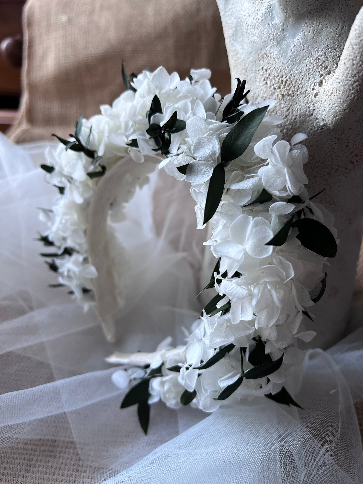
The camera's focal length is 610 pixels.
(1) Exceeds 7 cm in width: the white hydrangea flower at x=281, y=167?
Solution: No.
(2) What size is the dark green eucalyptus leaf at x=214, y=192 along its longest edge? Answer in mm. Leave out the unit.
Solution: 38
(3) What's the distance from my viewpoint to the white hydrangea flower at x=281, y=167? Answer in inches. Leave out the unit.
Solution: 11.3
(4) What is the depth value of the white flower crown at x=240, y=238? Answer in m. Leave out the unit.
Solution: 0.287
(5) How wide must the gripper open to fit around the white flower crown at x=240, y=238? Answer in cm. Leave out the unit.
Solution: 18.0
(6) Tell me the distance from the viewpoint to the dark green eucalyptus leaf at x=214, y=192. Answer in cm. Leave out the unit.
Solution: 29.5
